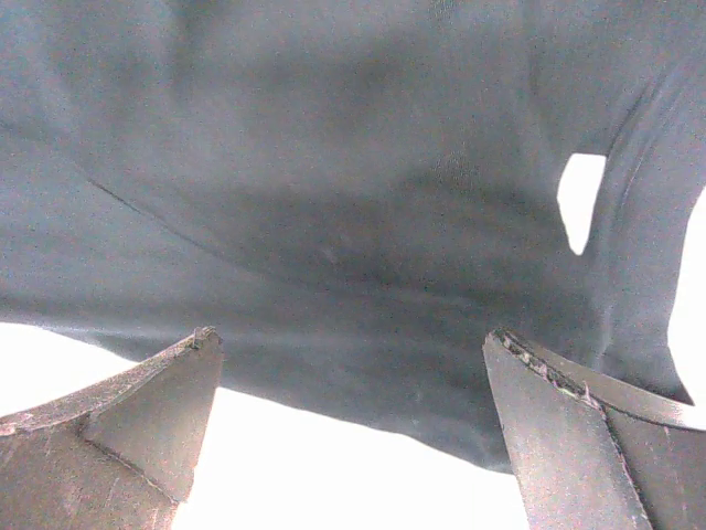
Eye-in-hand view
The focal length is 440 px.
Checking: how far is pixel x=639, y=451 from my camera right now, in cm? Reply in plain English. The z-distance from the camera to pixel x=639, y=451 is 6.8 centimeters.
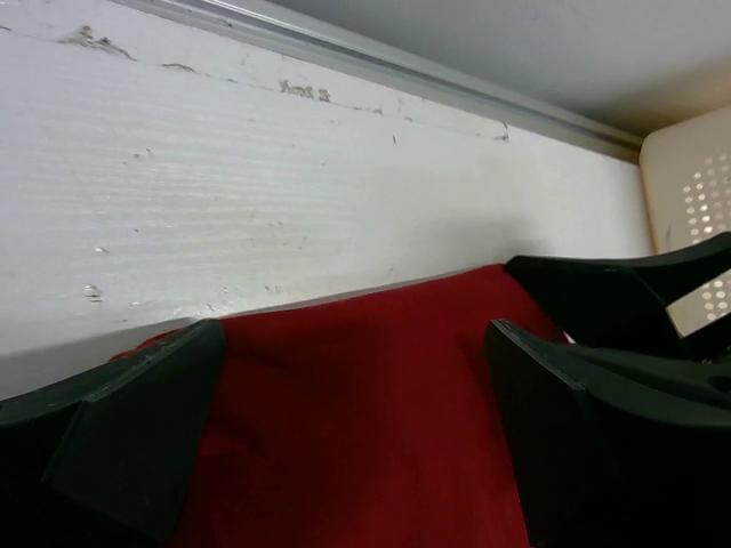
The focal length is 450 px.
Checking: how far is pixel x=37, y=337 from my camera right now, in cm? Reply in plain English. The z-distance from the camera to pixel x=37, y=337 is 12.1 centimeters.
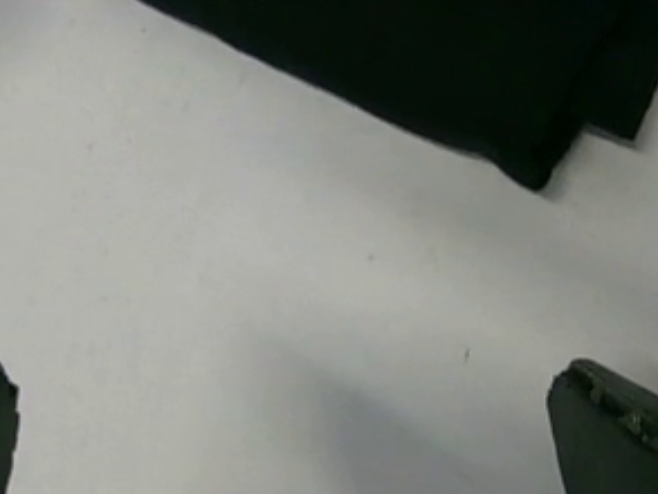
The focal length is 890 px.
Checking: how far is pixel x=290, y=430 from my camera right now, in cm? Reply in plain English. The z-distance from the camera to pixel x=290, y=430 is 24.7 centimeters.
